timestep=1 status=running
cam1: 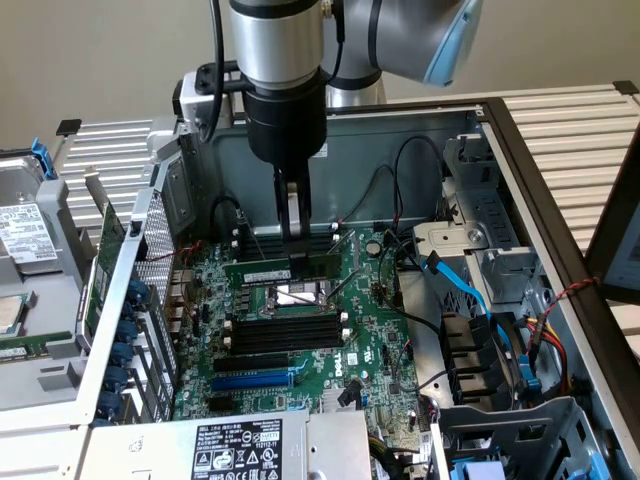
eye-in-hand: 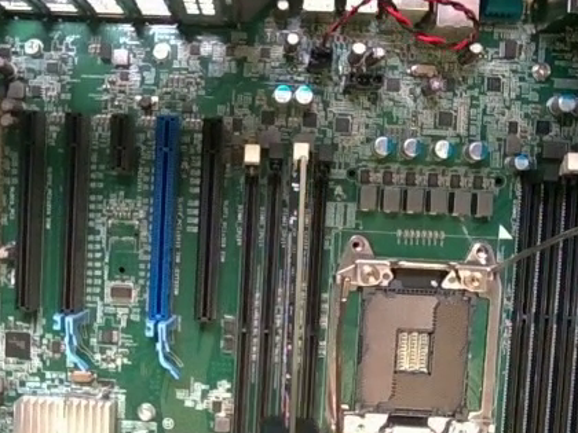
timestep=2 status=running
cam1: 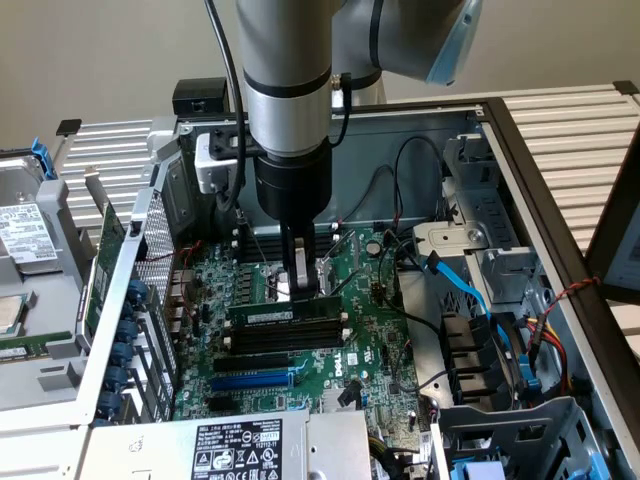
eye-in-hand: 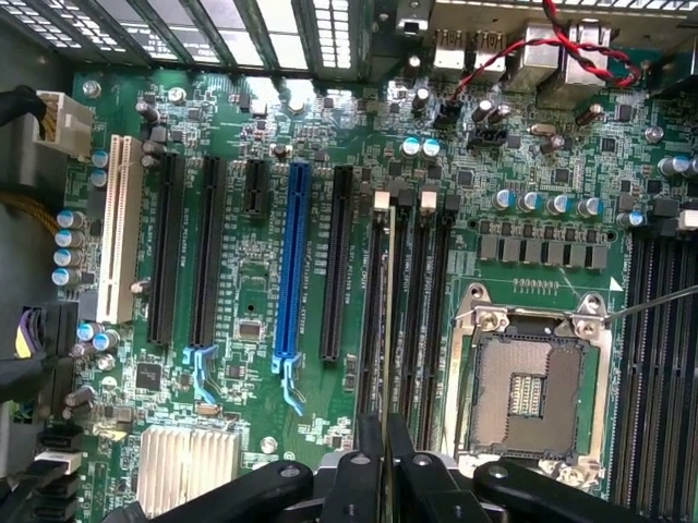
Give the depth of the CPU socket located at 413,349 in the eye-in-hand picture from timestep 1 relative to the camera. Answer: approximately 25.1 cm
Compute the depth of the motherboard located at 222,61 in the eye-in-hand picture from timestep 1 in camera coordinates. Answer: approximately 24.5 cm
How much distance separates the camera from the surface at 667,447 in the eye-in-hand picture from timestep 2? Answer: approximately 20.2 cm
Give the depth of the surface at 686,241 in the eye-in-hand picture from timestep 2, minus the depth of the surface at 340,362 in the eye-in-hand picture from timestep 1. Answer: -5.4 cm
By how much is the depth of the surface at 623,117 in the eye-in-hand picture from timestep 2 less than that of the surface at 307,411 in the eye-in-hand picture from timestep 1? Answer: 4.3 cm
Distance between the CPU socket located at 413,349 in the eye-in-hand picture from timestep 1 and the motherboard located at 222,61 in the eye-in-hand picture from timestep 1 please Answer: approximately 15.8 cm
